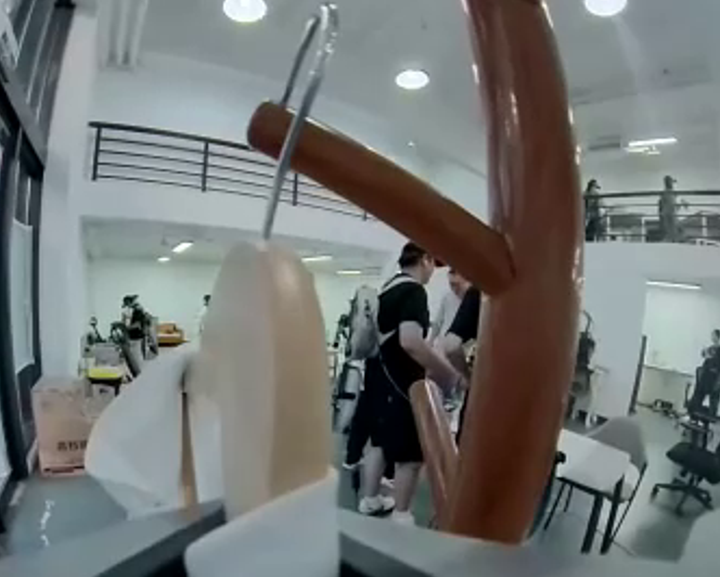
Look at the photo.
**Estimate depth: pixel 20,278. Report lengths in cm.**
168 cm

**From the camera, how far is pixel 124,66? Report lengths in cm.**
339 cm

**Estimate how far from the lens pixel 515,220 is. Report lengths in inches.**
4 in

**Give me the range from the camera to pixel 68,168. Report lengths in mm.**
2255 mm

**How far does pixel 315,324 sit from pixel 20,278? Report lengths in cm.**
302 cm

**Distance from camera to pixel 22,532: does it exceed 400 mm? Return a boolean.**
true

